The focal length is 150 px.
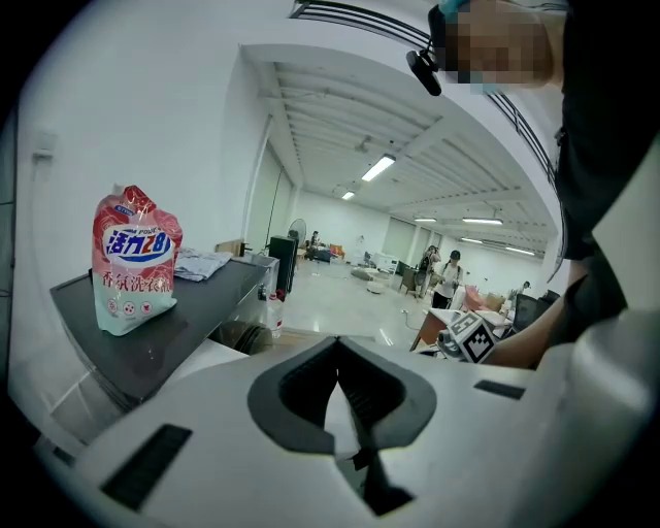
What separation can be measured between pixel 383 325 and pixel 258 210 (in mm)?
2904

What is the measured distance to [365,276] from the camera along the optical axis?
4516 millimetres

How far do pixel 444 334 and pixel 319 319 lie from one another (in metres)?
2.155

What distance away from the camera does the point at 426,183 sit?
9.152 feet

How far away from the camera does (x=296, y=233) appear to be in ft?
11.212

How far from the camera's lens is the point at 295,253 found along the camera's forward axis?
2568 mm

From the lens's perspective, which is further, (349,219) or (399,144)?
(349,219)

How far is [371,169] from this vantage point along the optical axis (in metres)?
2.388

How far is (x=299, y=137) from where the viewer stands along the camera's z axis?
2326 mm

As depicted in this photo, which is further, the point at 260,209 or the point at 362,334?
the point at 260,209

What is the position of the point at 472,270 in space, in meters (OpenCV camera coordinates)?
(4.372, 0.248, 3.890)

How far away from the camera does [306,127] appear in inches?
78.54

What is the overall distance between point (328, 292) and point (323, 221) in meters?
2.431

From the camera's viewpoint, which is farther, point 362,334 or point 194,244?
point 362,334

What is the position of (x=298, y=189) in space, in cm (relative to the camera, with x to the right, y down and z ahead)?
(-100.8, -221.0, 437.0)

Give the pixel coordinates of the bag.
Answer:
(135, 273)

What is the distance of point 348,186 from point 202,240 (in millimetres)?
4023

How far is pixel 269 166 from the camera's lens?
8.079 ft
